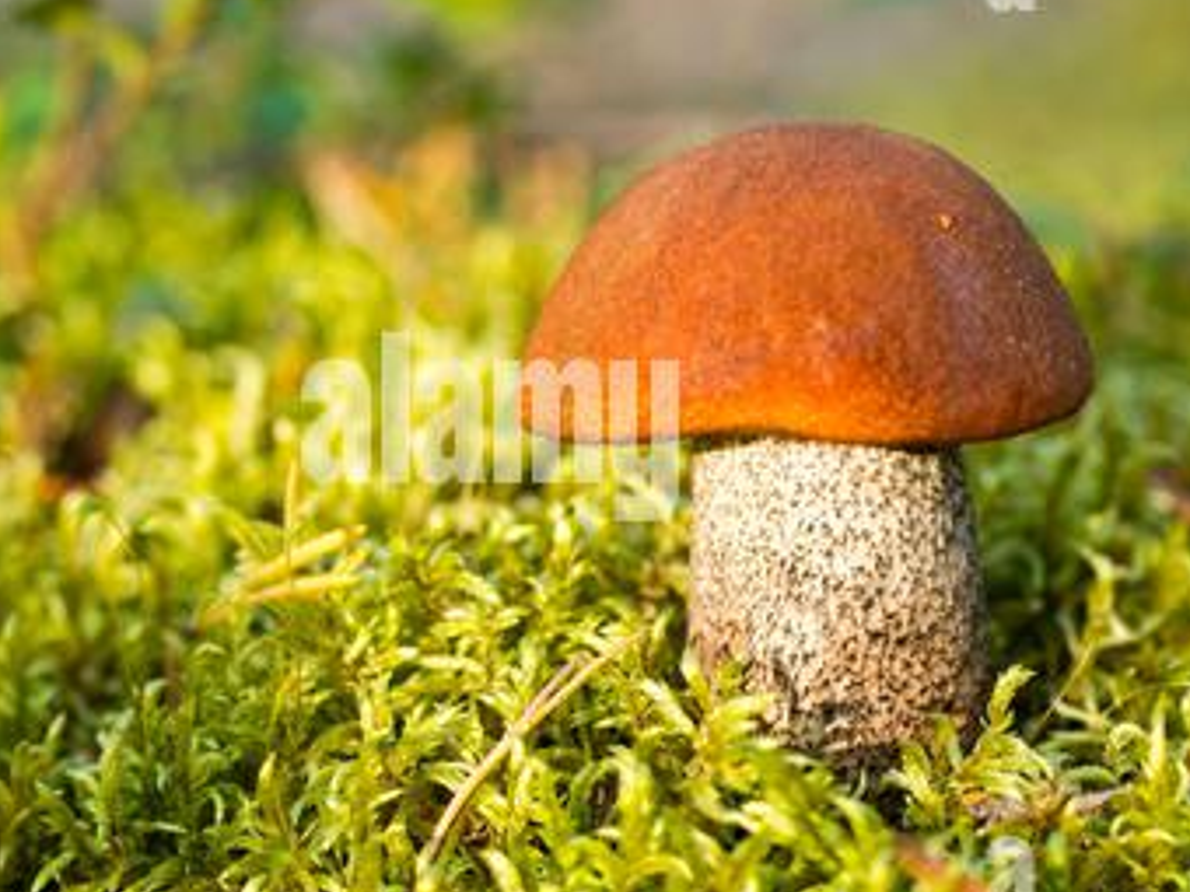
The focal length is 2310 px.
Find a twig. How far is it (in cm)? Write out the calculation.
Position in the image: (512, 739)
Edges: (421, 869), (614, 645)
Size in the image = sqrt((614 - 421)^2 + (869 - 645)^2) = 296 px
True size ≈ 4.1 cm
Distance from the camera = focal length * true size / size in the image = 2310 * 4.1 / 296 = 32.0 cm
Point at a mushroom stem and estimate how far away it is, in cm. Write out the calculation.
Position in the image: (841, 589)
Edges: (747, 442), (929, 729)
Size in the image = sqrt((929 - 747)^2 + (729 - 442)^2) = 340 px
True size ≈ 4.8 cm
Distance from the camera = focal length * true size / size in the image = 2310 * 4.8 / 340 = 32.6 cm
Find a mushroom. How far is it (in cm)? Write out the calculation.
Position in the image: (824, 404)
Edges: (775, 131), (887, 760)
Size in the image = sqrt((887 - 775)^2 + (760 - 131)^2) = 639 px
True size ≈ 8.5 cm
Distance from the camera = focal length * true size / size in the image = 2310 * 8.5 / 639 = 30.7 cm
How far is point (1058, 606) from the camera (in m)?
0.37
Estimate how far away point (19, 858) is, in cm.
33.3
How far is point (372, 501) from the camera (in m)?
0.39
